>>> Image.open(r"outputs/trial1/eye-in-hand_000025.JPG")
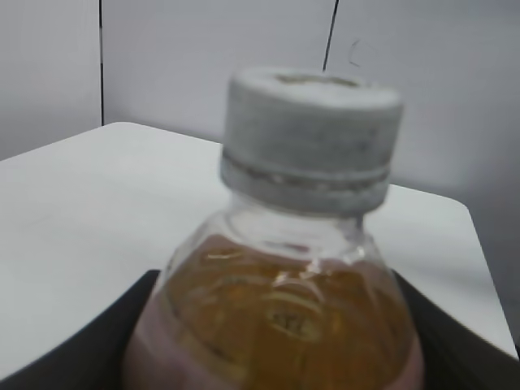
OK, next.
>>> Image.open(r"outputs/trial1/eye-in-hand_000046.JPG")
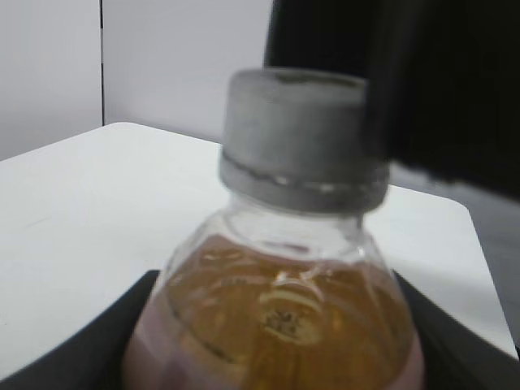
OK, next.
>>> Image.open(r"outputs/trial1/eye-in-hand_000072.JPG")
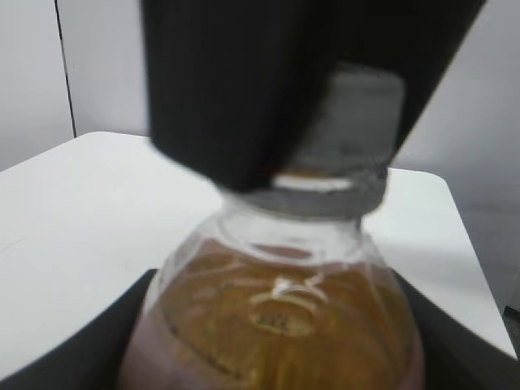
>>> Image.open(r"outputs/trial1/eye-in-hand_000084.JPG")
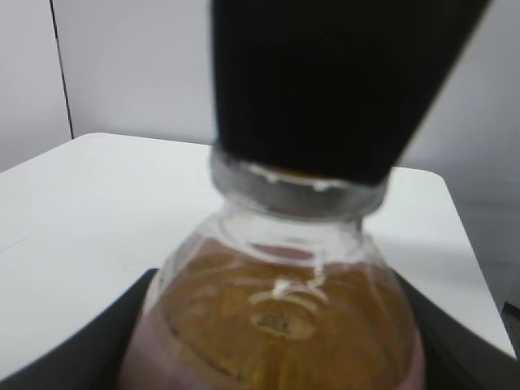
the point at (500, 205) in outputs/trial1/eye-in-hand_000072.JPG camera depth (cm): 57.7
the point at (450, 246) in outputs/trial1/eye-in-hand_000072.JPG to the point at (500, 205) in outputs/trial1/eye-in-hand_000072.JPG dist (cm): 25.9
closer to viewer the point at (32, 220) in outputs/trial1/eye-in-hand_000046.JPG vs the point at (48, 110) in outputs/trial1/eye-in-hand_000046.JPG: point at (32, 220) in outputs/trial1/eye-in-hand_000046.JPG
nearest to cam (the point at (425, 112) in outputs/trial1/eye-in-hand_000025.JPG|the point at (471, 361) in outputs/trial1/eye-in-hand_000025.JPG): point at (471, 361) in outputs/trial1/eye-in-hand_000025.JPG
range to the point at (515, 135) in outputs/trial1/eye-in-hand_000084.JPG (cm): 53.3
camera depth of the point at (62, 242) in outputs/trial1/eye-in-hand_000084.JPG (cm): 35.9
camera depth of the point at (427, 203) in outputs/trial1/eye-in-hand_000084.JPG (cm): 46.1
